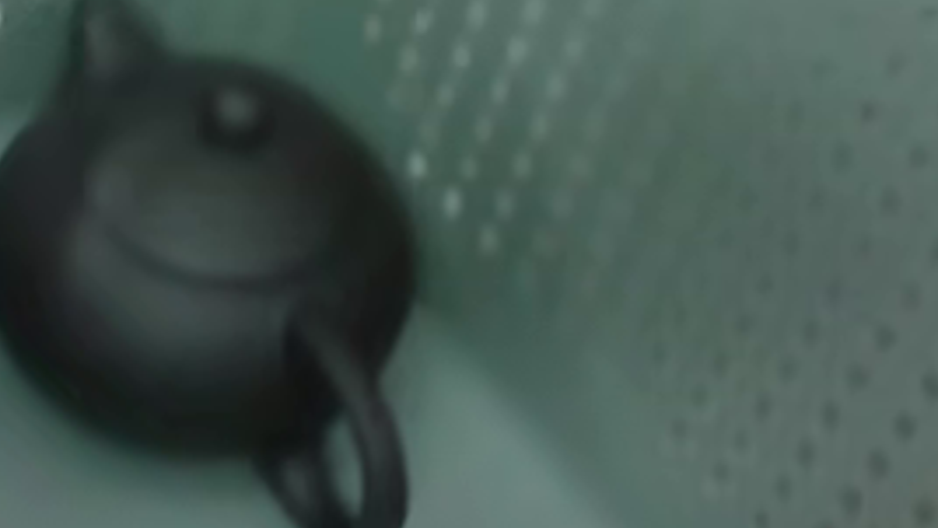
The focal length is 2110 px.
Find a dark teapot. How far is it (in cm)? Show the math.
Location: (190, 232)
Edges: (8, 154), (384, 356)
Span in pixels = √((384 − 8)² + (356 − 154)²) = 427 px
Real span ≈ 8.0 cm
Depth = focal length × real span / span in pixels = 2110 × 8.0 / 427 = 39.5 cm
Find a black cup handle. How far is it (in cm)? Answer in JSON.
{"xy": [299, 477], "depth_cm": 38.1}
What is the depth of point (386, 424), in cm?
34.6
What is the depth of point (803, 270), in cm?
33.6
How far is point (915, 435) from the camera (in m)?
0.33
